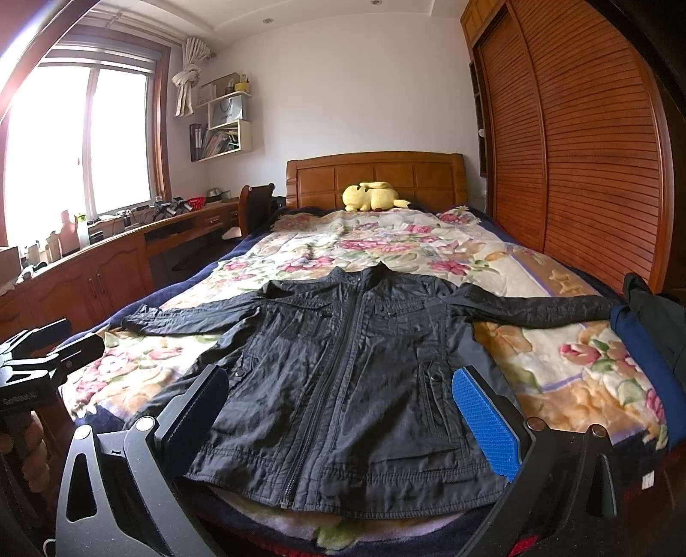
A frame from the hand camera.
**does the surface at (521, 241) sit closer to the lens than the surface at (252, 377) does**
No.

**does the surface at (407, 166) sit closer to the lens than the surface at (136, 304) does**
No.

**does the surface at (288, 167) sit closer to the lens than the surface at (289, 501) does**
No.

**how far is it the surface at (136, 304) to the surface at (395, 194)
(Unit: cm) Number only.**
161.2

